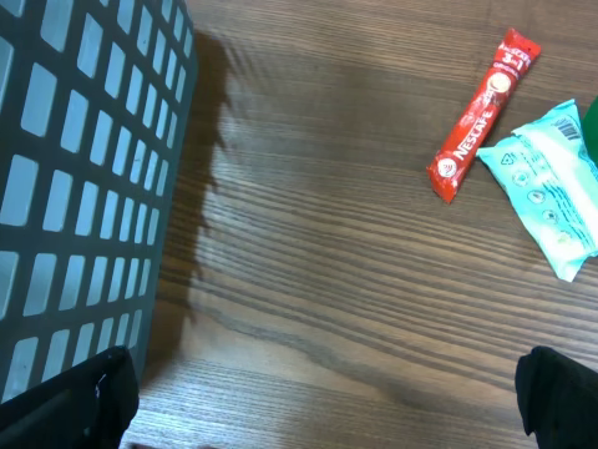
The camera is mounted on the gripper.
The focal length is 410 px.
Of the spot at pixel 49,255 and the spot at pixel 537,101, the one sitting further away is the spot at pixel 537,101.
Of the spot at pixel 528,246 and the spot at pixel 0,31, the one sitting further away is the spot at pixel 528,246.
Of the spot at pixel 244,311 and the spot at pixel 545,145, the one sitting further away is the spot at pixel 244,311.
